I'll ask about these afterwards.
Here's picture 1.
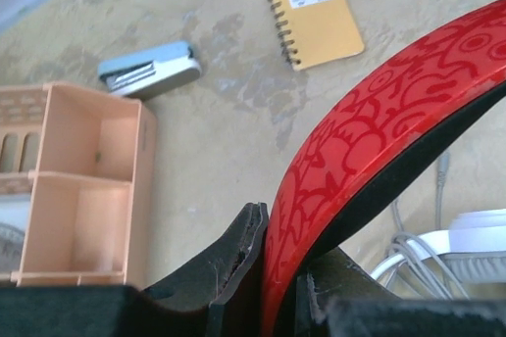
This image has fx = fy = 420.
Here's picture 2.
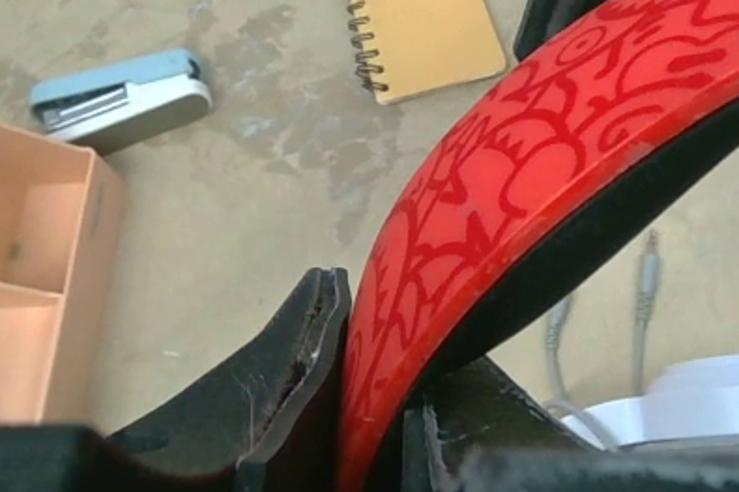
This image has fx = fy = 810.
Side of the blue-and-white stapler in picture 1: left.
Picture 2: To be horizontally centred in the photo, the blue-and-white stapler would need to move right.
